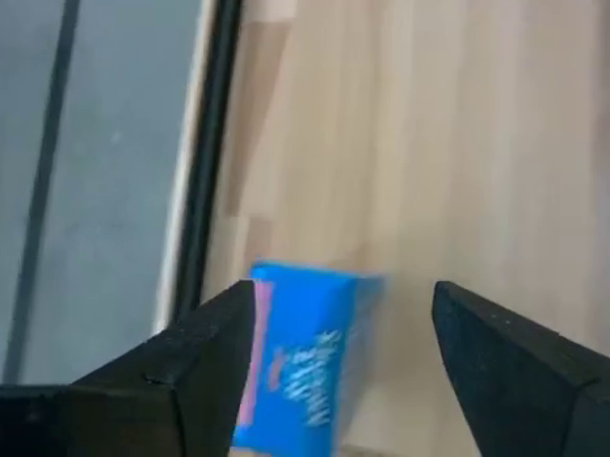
The forward distance from the fingertips along the gripper's axis to the box near (x=303, y=359) is 3 centimeters.
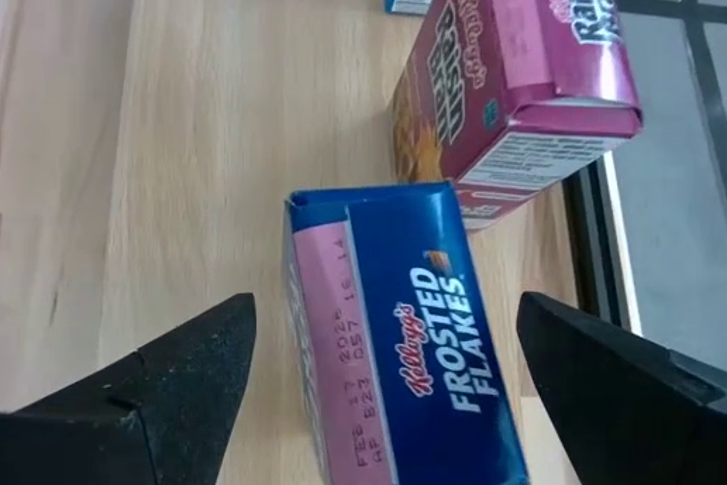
The forward distance from the fingertips along the gripper's axis to the pink Raisin Bran box near (x=513, y=86) is 3 centimeters.
